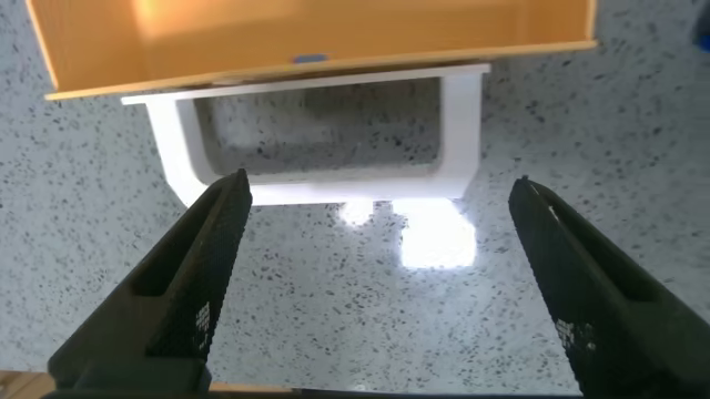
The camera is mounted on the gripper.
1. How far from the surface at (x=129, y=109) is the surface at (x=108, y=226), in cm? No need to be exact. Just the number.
8
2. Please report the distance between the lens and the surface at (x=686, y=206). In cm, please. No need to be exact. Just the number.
18
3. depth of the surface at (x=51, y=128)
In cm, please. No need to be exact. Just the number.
21
